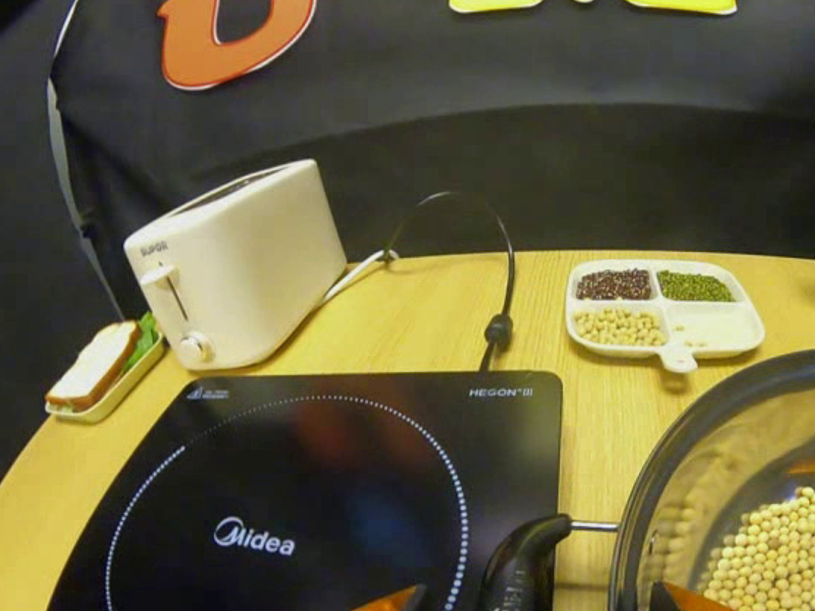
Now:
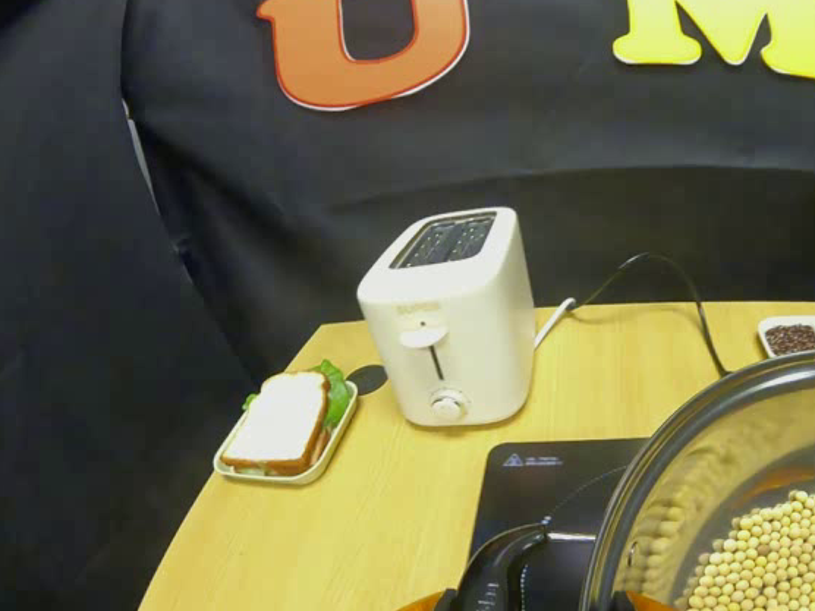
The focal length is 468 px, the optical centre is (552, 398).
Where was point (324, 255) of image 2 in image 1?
hidden
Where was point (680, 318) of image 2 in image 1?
[495, 266]
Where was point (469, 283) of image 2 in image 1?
[192, 222]
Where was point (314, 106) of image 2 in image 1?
[185, 86]
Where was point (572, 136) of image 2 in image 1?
[401, 88]
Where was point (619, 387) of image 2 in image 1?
[378, 336]
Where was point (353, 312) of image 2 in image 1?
hidden
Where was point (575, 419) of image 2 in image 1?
[314, 367]
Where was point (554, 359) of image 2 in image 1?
[338, 311]
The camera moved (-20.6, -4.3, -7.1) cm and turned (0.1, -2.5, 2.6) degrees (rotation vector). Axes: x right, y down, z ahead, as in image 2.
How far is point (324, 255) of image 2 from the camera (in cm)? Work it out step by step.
In image 1: hidden, so can't triangulate
Depth ≈ 59.8 cm
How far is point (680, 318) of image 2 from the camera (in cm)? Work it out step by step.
In image 1: (495, 266)
Lens distortion: too large to triangulate
Depth ≈ 56.1 cm
